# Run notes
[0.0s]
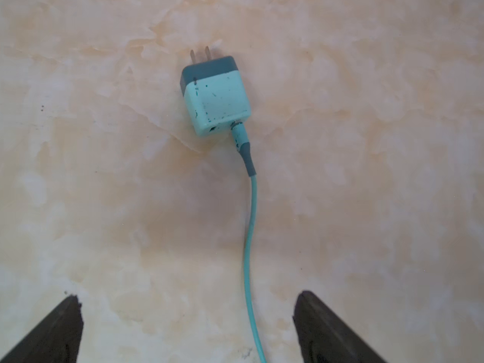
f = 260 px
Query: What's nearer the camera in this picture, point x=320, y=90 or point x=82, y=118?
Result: Point x=82, y=118.
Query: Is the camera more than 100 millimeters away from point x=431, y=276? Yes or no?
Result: Yes.
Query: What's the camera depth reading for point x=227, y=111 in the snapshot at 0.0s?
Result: About 177 millimeters.
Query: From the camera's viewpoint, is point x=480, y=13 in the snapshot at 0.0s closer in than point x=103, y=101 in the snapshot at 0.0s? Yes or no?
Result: No.
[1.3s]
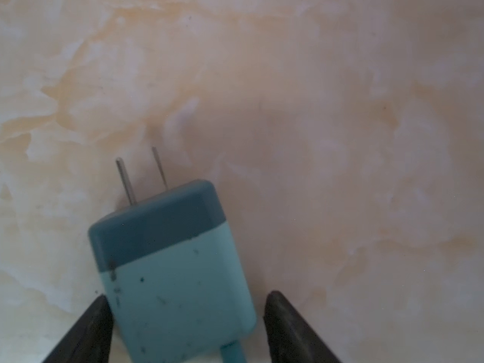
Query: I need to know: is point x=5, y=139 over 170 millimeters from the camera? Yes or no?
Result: No.
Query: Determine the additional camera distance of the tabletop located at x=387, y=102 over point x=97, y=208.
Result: About 28 millimeters.
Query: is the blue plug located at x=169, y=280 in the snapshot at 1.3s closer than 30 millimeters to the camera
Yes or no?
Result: No.
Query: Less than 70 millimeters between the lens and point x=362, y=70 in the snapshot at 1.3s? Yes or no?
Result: No.
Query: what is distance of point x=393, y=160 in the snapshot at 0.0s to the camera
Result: About 247 millimeters.
